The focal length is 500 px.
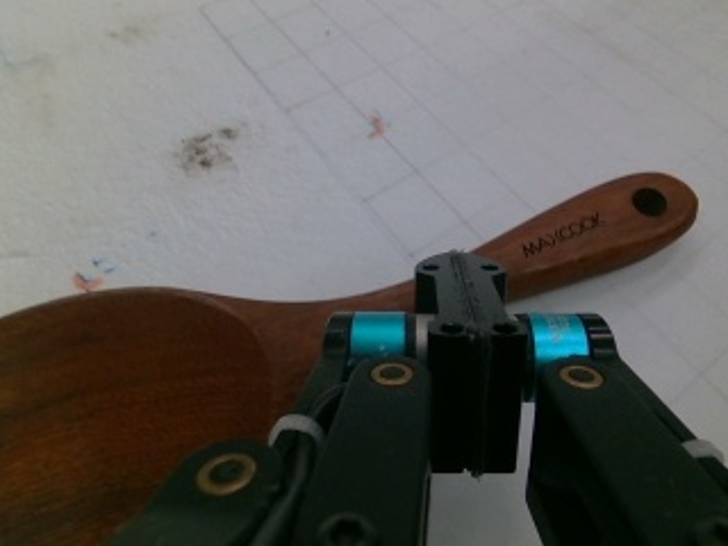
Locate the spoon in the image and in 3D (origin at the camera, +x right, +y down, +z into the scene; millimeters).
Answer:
[594,228], at (63, -12, 130)

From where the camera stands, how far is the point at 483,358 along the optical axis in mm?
74

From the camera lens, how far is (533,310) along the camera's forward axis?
120 millimetres

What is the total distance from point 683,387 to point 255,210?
128 mm

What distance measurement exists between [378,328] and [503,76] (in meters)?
0.14

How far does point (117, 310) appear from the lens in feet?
0.35

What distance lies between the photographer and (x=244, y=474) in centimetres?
5.6

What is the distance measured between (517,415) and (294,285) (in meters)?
0.08

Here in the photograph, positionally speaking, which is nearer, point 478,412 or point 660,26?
point 478,412

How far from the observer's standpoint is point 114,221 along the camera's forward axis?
0.15 m

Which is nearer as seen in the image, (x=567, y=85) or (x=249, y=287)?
(x=249, y=287)

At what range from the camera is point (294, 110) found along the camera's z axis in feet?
0.57

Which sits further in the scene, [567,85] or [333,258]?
[567,85]

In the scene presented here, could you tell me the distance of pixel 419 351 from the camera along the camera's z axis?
0.260 feet

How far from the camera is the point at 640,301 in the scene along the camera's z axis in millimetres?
130

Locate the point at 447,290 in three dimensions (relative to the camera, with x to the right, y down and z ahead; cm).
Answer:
(1.5, 0.3, 8.7)

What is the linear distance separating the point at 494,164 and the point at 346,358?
100mm

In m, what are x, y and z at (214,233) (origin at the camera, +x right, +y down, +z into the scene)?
(-0.043, -0.012, 0.149)
